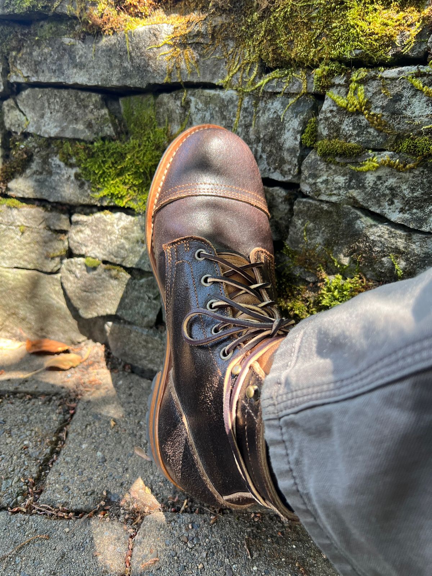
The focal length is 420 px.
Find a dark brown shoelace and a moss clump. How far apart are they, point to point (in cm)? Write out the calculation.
Dark brown shoelace: at (251, 314), depth ≈ 28.8 cm
Moss clump: at (122, 156), depth ≈ 38.7 cm
Offset across the image ≈ 17.9 cm
Depth offset = 38.7 − 28.8 = 9.9 cm
Distance = √(offset across the image² + depth offset²) = √(17.9² + 9.9²) = 20.5 cm
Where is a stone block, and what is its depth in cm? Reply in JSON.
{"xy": [115, 60], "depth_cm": 35.7}
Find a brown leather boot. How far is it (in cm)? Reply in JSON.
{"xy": [212, 320], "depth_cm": 29.6}
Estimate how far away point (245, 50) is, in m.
0.318
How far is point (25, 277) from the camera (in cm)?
45.4
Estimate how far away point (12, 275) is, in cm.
45.6
